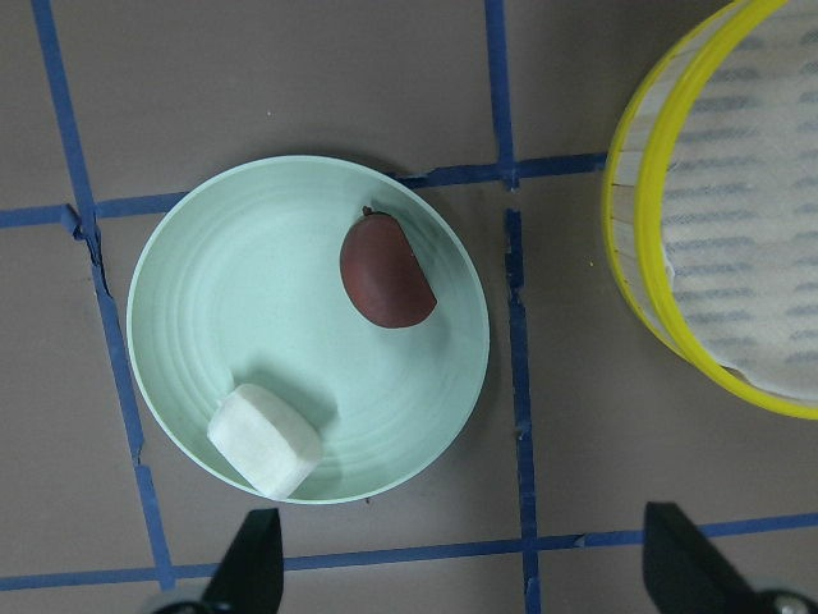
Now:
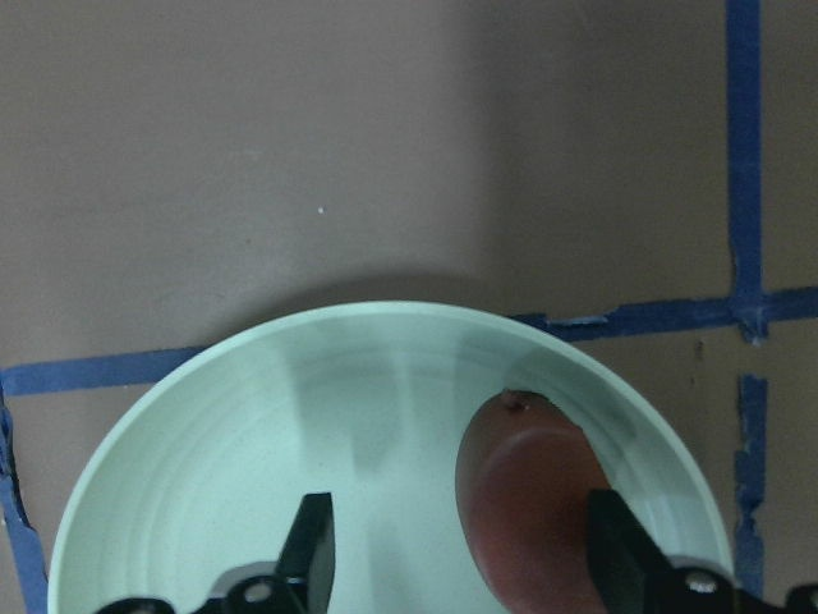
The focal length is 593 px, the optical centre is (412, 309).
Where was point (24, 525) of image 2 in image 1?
[107, 294]
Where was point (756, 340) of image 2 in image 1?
[512, 189]
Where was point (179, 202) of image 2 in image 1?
[192, 108]
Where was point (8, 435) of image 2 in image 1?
[98, 241]
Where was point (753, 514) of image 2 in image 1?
[516, 291]
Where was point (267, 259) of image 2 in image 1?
[241, 140]
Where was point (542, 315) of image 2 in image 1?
[393, 173]
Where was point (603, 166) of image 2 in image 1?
[423, 89]
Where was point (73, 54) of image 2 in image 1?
[134, 25]
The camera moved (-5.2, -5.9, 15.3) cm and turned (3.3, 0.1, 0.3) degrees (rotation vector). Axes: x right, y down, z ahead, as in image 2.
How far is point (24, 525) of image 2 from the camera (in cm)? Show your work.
Same point in image 1: (107, 294)
Lens distortion: small
With the camera's turn undone = (107, 294) rotated by (-3.3, -0.1, -0.3) degrees = (106, 330)
Parallax in y = 330 - 525 = -195 px
Pixels from centre = 330 - 309 = 21 px
Depth = (focal length * move down - pixels from centre * move ahead) / parallax = (593 * (-5.9) - 21 * 15.3) / (-195) = (-3498.7 - 321.3) / (-195) = -3820 / (-195) = 19.6 cm
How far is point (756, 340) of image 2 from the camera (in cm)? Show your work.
Same point in image 1: (512, 189)
Lens distortion: small
With the camera's turn undone = (512, 189) rotated by (-3.3, -0.1, -0.3) degrees = (509, 224)
Parallax in x = 509 - 756 = -247 px
Pixels from centre = 509 - 412 = 97 px
Depth = (focal length * move right - pixels from centre * move ahead) / parallax = (593 * (-5.2) - 97 * 15.3) / (-247) = (-3083.6 - 1484.1) / (-247) = -4567.7 / (-247) = 18.5 cm
